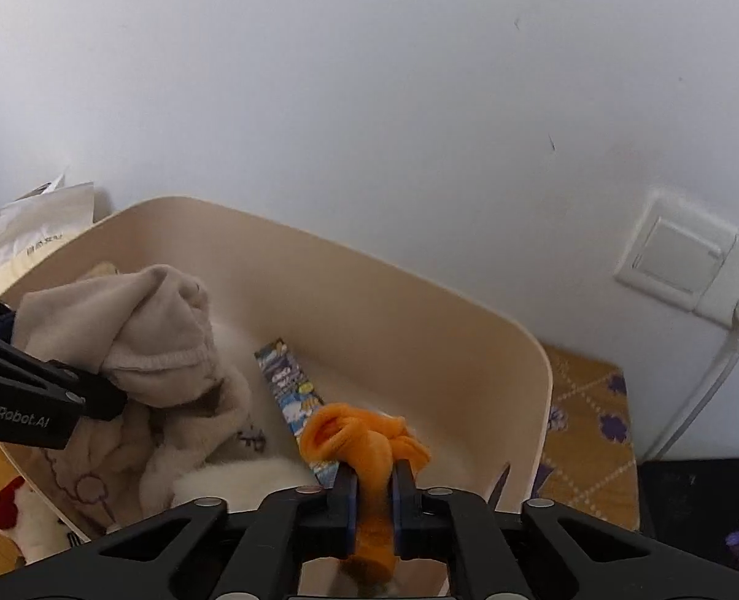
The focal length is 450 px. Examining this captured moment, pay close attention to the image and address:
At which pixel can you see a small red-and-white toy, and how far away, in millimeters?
(16,505), 181 millimeters

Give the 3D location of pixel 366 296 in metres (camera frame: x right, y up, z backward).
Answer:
(-0.002, 0.002, -0.278)

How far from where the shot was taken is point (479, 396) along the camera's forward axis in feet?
0.855

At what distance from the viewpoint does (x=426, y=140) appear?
33.1cm

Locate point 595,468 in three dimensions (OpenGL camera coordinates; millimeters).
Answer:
(175, -124, -305)

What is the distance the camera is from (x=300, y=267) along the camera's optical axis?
0.290m

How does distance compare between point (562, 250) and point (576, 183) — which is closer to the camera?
point (576, 183)

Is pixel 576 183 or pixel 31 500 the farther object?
pixel 576 183

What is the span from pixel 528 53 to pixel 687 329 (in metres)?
0.280

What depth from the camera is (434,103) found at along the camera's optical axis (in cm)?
31.2

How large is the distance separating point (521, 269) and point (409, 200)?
109mm

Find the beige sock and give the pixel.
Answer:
(151,315)

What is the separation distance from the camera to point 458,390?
0.270 metres

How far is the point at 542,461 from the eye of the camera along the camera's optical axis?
307mm

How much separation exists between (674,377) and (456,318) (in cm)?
29.7

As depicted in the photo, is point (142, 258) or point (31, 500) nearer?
point (31, 500)

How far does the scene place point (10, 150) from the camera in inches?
16.49

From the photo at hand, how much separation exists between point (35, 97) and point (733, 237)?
686mm

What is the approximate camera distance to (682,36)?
8.83 inches

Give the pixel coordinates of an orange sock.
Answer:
(359, 436)
